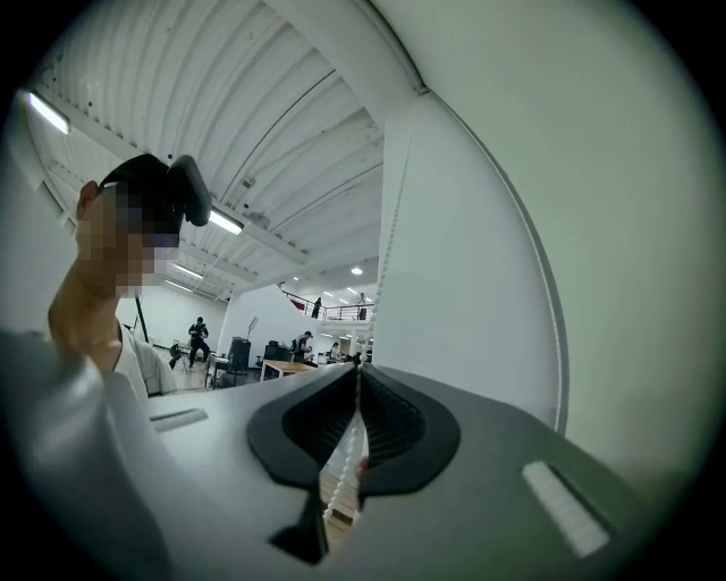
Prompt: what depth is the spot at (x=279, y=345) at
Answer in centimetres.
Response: 390.6 cm.

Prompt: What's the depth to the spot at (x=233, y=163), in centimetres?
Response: 104.8 cm.

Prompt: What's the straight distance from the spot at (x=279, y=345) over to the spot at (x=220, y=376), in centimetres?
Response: 153.7 cm.

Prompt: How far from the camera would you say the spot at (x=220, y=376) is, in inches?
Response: 105.9 in.

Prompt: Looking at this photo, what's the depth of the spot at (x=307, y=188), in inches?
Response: 52.3 in.

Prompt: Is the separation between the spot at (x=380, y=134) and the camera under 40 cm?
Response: No.

